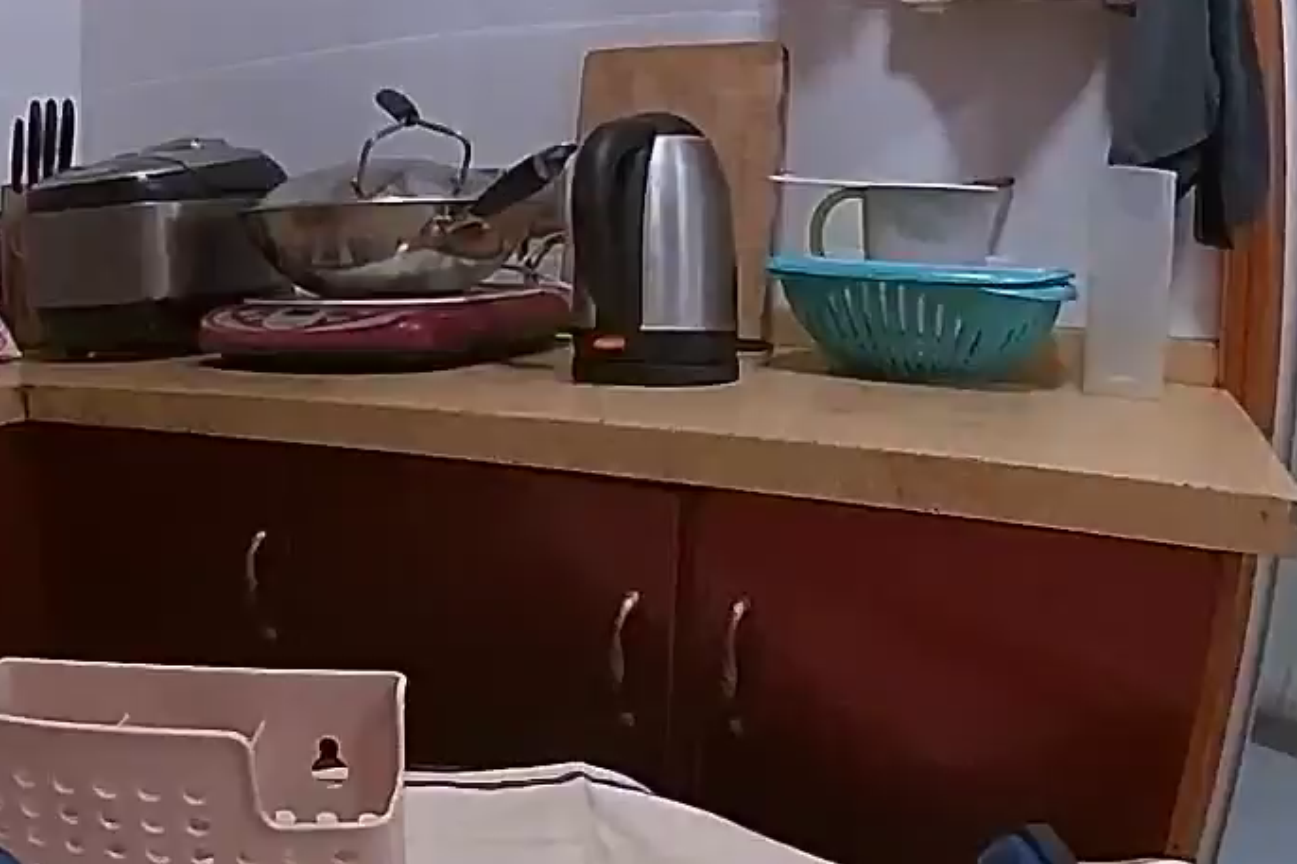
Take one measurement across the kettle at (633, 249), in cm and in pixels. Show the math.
True span ≈ 13.7 cm
Endpoints: (572, 251), (733, 247)
Span in pixels = √((733 − 572)² + (251 − 247)²) = 161 px
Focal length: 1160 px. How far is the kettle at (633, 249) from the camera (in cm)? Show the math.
Depth = focal length × true span / span in pixels = 1160 × 13.7 / 161 = 98.7 cm
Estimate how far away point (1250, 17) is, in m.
0.90
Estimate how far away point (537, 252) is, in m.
1.29
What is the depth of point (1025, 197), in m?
1.12
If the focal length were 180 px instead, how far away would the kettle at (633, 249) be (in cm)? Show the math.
Depth = focal length × true span / span in pixels = 180 × 13.7 / 161 = 15.3 cm
